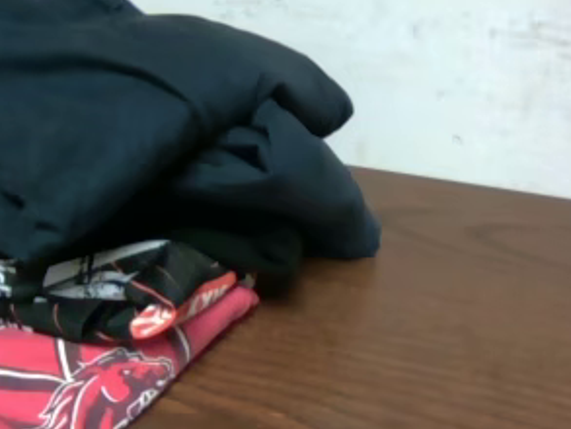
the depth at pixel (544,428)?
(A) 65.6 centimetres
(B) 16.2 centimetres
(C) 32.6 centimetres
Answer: C
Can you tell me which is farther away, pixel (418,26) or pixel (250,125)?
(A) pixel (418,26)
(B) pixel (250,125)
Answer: A
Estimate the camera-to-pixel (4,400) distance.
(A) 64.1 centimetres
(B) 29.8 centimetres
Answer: B
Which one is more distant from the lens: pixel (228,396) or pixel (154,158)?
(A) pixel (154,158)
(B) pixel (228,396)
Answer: B
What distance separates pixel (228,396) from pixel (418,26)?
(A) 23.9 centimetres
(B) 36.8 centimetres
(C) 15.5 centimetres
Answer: B
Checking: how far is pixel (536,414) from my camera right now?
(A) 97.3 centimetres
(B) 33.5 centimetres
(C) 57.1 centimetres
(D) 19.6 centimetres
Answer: B
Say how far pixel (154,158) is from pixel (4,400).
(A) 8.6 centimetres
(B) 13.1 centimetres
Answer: B
